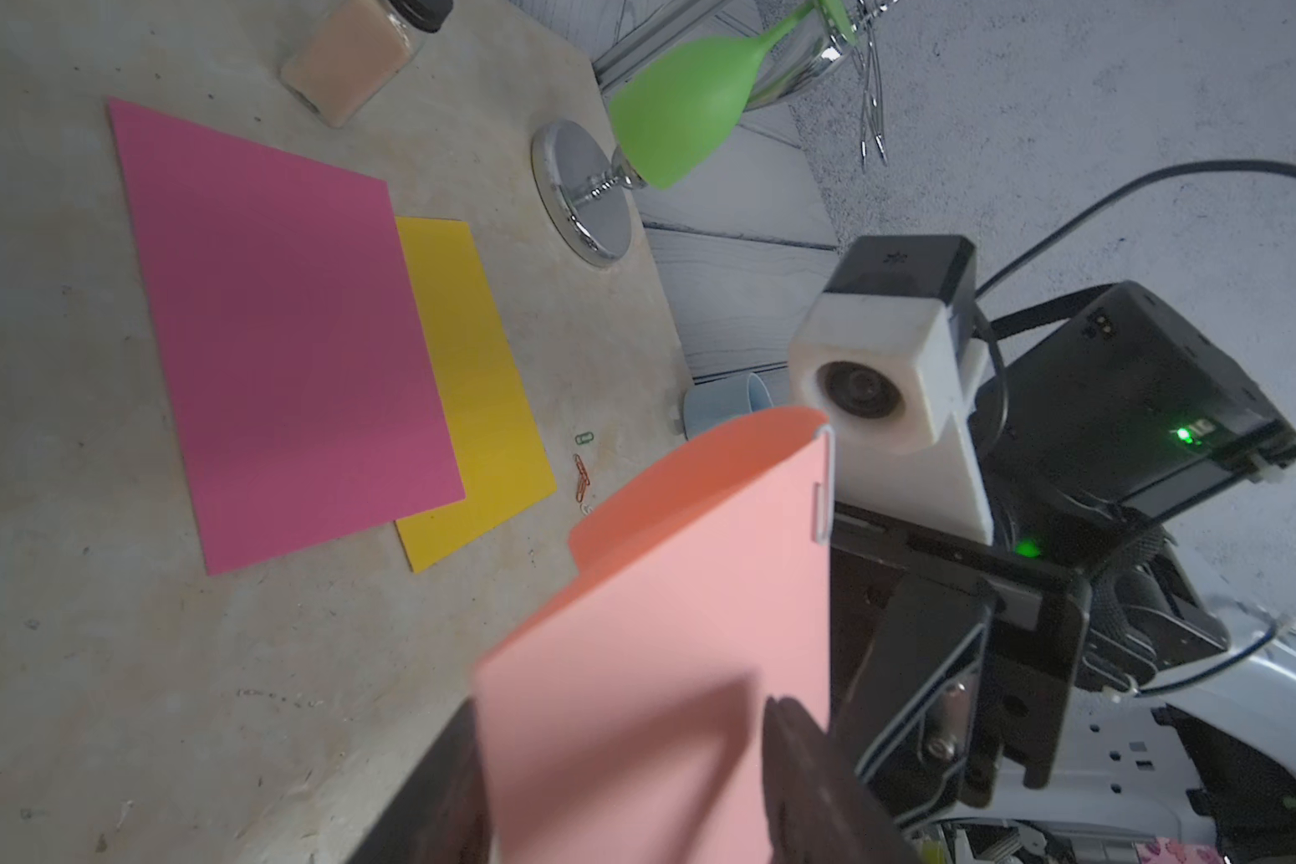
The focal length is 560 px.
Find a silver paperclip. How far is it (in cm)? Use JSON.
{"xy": [824, 488], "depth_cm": 9.7}
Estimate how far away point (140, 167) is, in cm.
25.5
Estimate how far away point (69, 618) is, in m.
0.20
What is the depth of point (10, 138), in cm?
22.1
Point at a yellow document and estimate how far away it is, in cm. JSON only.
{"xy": [481, 401], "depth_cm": 39.9}
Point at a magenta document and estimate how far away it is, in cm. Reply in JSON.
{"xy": [288, 330], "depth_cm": 29.4}
